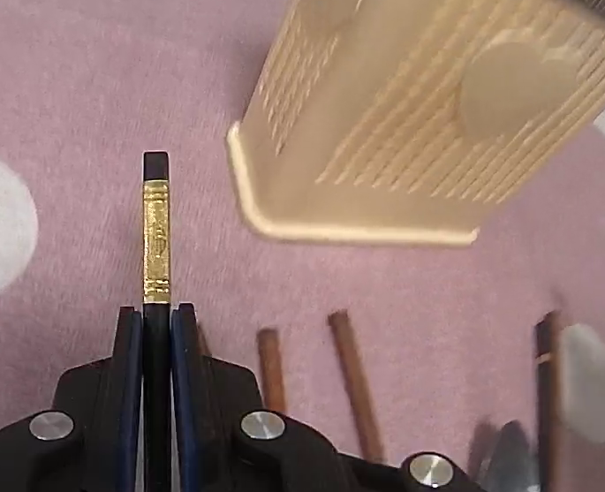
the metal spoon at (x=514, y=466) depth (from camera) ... 193 mm
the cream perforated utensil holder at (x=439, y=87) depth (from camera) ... 168 mm
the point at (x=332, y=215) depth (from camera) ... 224 mm
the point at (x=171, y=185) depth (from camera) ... 215 mm
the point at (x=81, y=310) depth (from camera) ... 170 mm
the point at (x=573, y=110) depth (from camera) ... 197 mm
